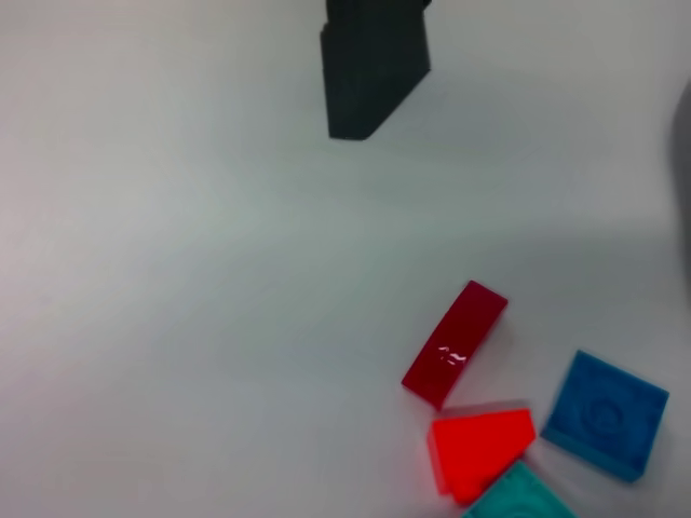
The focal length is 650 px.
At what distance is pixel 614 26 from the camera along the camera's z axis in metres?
0.34

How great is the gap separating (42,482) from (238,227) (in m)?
0.11

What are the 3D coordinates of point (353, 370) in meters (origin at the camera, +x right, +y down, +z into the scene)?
(0.001, 0.038, 0.230)

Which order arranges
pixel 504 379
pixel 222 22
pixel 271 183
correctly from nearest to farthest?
pixel 504 379 → pixel 271 183 → pixel 222 22

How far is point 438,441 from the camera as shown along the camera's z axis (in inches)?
7.93

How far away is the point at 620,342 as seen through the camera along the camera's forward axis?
0.776ft

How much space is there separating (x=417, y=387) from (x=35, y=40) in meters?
0.26

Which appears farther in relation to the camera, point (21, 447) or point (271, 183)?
point (271, 183)

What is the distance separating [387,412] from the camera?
0.727ft

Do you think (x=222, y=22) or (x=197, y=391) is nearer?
(x=197, y=391)

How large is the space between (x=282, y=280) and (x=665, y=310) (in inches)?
5.63

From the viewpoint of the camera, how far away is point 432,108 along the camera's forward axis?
0.30 meters

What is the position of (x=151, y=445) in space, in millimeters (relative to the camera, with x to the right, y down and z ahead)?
(-65, 59, 215)

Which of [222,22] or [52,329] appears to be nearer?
[52,329]

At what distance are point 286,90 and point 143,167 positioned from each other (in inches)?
2.99

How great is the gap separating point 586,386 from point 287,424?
0.10 m

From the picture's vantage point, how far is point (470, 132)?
29.4cm

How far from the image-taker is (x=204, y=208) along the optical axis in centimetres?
26.8

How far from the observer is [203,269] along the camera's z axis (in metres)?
0.25

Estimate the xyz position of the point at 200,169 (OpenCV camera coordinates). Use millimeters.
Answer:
(-65, -40, 280)

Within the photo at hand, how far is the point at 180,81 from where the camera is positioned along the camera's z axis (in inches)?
12.20

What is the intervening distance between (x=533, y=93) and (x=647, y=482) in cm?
17.9

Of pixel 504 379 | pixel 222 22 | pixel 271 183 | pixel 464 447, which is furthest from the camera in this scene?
pixel 222 22
